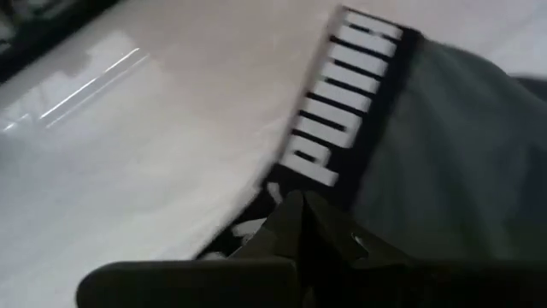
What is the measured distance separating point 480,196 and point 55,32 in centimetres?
27.5

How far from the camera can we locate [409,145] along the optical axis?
0.430ft

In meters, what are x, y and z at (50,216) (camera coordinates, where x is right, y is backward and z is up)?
(-0.140, -0.170, -0.038)

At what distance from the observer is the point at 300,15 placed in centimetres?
16.3

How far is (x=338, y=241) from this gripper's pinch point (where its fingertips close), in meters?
0.04

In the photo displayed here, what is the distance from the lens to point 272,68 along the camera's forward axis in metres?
0.16

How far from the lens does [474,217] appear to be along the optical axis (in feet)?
0.38

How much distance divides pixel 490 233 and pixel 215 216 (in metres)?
0.12

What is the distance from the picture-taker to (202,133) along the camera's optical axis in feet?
0.52

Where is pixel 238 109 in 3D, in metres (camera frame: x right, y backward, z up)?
(-0.021, -0.158, 0.027)

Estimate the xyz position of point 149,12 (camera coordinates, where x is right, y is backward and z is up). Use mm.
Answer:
(-89, -193, 101)

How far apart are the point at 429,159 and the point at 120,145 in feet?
0.57

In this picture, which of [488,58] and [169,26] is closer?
[488,58]

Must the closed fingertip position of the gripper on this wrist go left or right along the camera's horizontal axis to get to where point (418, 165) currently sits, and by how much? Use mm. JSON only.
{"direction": "right", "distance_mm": 56}

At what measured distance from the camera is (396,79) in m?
0.14

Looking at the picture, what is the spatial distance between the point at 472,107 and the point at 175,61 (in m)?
0.17

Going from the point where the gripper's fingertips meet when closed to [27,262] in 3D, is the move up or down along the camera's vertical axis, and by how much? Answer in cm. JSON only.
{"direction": "down", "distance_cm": 4.5}

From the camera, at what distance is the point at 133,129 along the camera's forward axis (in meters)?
0.17

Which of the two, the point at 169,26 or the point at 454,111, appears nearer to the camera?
the point at 454,111

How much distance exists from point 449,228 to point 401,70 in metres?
0.08

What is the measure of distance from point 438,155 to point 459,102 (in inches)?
1.14

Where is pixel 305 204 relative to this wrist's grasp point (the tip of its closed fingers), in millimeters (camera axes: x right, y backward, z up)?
(0, 18, 3)

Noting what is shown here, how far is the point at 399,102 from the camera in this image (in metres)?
0.14

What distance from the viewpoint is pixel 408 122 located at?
13.4cm

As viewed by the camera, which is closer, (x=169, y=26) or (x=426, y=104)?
(x=426, y=104)
